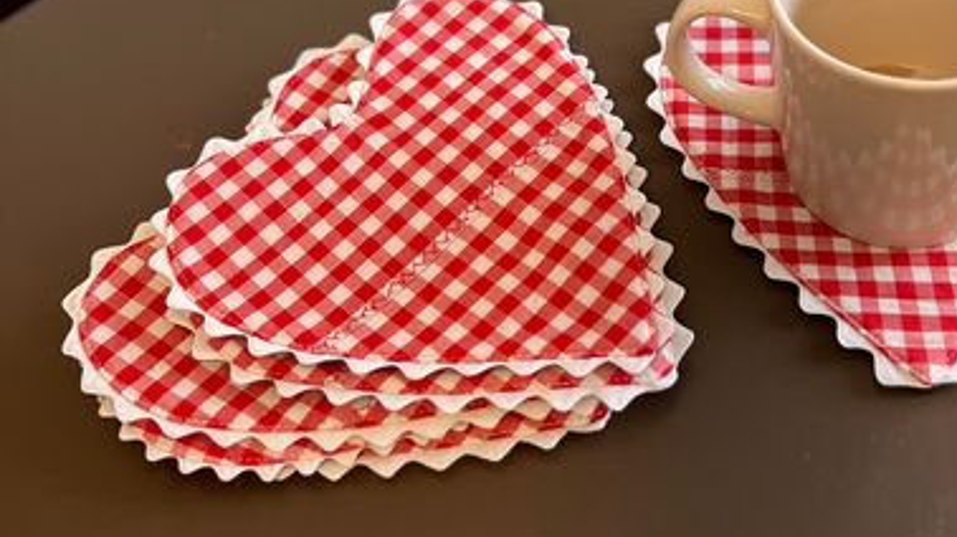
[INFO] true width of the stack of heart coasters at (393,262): 165 mm.
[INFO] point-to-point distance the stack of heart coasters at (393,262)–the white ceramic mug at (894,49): 159 mm.
